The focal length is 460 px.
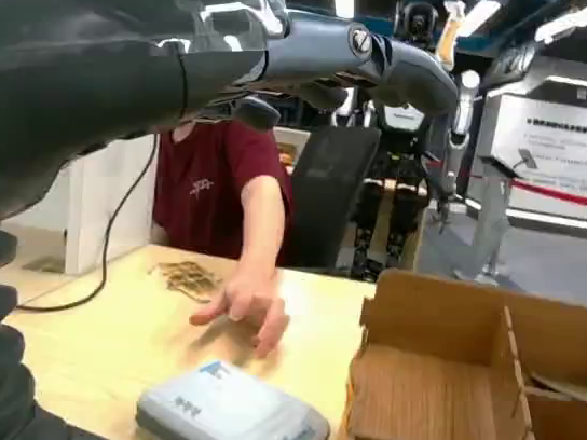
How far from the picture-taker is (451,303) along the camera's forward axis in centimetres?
33.5

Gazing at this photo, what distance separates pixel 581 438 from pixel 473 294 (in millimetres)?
110

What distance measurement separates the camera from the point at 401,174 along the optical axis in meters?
2.232

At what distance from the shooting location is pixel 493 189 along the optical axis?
3368 mm

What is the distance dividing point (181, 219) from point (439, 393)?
669 millimetres

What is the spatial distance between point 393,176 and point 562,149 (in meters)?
4.153

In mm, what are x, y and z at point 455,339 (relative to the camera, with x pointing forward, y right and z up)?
(341, 123, -90)

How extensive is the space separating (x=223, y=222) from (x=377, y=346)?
23.61 inches

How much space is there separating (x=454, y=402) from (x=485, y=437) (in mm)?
29

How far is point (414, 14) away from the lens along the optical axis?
208.8 centimetres

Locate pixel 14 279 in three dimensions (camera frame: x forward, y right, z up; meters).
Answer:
(0.570, -0.325, -0.070)

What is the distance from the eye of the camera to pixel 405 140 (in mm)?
2152

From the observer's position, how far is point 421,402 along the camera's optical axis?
0.310 meters

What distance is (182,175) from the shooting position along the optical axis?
0.888 meters

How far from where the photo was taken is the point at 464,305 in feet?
1.095

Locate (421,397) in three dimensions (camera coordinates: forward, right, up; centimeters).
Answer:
(31.5, 8.9, -12.3)

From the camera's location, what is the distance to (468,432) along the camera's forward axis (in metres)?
0.292
